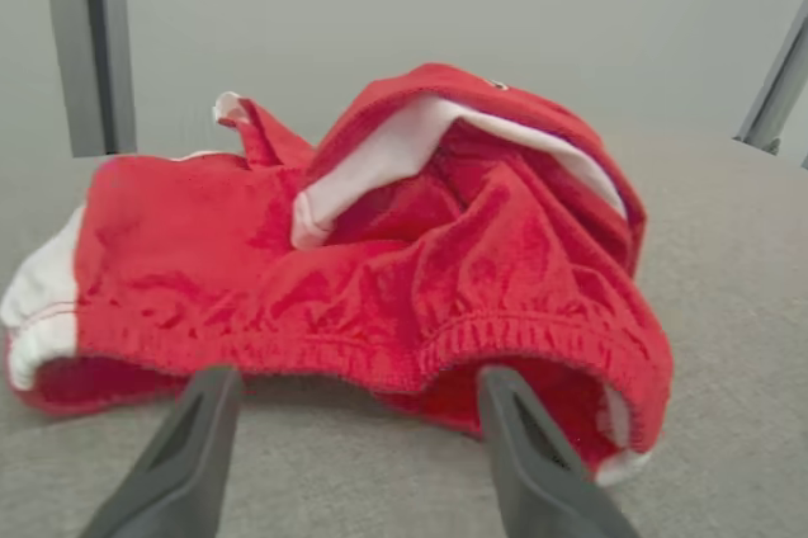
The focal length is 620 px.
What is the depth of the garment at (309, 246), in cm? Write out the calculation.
True span ≈ 17.9 cm
Endpoints: (71, 217), (634, 287)
Span in pixels = √((634 − 71)² + (287 − 217)²) = 567 px
Distance from the camera = focal length × true span / span in pixels = 620 × 17.9 / 567 = 19.6 cm
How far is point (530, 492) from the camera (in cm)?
8.2
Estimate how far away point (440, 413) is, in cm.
20.1
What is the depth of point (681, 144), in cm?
49.6
